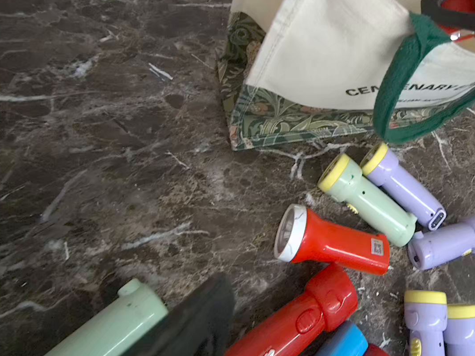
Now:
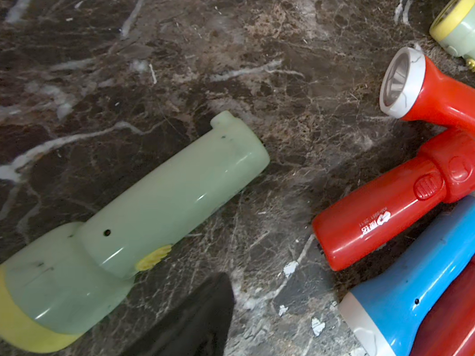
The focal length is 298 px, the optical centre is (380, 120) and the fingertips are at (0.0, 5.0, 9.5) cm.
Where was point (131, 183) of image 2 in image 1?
out of view
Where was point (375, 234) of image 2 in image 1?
out of view
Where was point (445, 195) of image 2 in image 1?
[324, 325]
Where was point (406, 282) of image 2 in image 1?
out of view
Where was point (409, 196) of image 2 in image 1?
[291, 332]
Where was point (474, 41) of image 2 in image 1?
[349, 192]
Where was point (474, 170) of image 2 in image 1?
[346, 299]
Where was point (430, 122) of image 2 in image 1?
[316, 260]
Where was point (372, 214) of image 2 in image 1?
[258, 355]
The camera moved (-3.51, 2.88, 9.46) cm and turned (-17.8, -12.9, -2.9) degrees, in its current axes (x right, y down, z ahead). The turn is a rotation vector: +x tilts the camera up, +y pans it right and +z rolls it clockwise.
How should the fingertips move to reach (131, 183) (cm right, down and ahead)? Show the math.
In image 1: out of view, so can't triangulate
Estimated depth: about 17.5 cm
Right of the camera: about -14.7 cm
Down from the camera: about 3.5 cm
From the fingertips = (right, down, depth) - fingertips = (-14.7, 3.5, 17.5) - (0.0, 5.0, 9.5) = (-14.7, -1.5, 8.0) cm
Between the fingers? no
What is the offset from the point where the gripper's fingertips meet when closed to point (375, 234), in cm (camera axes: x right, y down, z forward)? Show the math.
In image 1: out of view, so can't triangulate
Estimated depth: about 17.9 cm
Right of the camera: about -0.3 cm
Down from the camera: about 6.4 cm
From the fingertips = (right, down, depth) - fingertips = (-0.3, 6.4, 17.9) - (0.0, 5.0, 9.5) = (-0.3, 1.4, 8.4) cm
Between the fingers? no
